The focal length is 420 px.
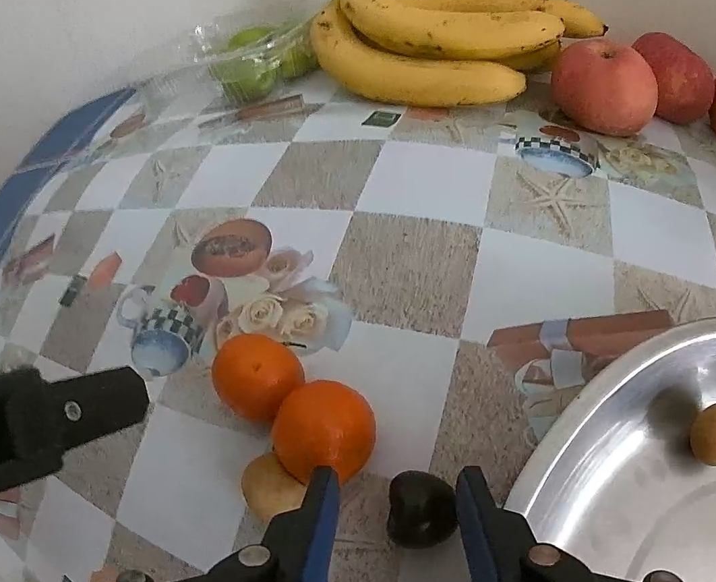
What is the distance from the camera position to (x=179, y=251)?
23.1cm

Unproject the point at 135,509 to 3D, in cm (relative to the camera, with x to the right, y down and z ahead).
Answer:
(-10.4, 9.2, 14.9)

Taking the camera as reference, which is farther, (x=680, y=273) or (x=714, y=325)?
(x=680, y=273)

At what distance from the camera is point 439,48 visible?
0.769 ft

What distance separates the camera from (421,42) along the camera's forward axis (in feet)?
0.774

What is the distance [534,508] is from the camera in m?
0.098

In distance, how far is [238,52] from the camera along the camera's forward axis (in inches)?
11.16

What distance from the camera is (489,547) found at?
70mm

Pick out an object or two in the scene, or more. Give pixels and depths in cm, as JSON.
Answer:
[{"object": "metal bowl", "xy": [632, 493], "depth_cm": 11.3}, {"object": "small dark fruit", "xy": [421, 510], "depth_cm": 11.3}, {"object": "small yellowish fruit", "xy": [267, 481], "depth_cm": 12.8}]

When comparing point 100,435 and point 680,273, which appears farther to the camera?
point 680,273

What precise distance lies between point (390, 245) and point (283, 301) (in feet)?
0.186

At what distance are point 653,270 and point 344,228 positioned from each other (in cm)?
15.5

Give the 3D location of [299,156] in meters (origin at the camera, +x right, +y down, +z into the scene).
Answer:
(-0.038, -0.086, 0.253)

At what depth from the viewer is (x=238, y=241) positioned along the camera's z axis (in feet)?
0.730

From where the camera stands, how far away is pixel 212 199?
9.82 inches

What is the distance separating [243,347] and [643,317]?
167mm

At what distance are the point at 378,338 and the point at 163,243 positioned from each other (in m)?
0.156

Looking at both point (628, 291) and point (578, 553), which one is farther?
point (628, 291)
